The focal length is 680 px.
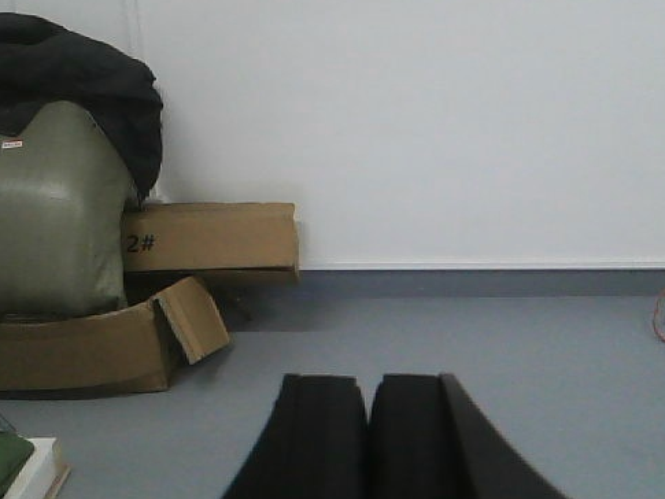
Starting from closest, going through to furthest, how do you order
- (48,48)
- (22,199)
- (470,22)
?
1. (22,199)
2. (48,48)
3. (470,22)

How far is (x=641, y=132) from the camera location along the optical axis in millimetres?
2036

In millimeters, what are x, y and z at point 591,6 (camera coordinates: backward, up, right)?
(-1908, 693, 737)

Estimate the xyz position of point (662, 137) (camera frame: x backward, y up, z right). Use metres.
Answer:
(-2.039, 0.342, 1.008)

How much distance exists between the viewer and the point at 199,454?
1550 millimetres

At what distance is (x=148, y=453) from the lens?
1562 millimetres

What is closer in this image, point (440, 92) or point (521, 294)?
point (440, 92)

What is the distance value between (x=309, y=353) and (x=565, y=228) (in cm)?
91.9

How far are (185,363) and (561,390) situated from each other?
3.321 feet

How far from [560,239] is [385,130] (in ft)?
2.202

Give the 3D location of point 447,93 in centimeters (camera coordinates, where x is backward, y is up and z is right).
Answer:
(-201.7, 46.6, 34.4)

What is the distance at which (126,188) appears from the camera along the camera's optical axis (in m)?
1.886

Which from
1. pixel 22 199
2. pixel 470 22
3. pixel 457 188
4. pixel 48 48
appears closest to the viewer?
pixel 22 199

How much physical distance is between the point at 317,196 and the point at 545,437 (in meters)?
1.003

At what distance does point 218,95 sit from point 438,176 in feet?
2.327

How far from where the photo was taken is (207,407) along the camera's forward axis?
1714mm

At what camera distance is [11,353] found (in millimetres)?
1693

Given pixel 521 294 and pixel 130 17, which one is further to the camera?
pixel 521 294

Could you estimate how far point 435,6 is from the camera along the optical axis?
192.8 centimetres

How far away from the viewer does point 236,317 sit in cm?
216.4

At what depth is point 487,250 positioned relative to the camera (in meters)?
2.201

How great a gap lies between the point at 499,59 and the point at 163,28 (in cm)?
97.5

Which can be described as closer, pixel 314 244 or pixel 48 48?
pixel 48 48
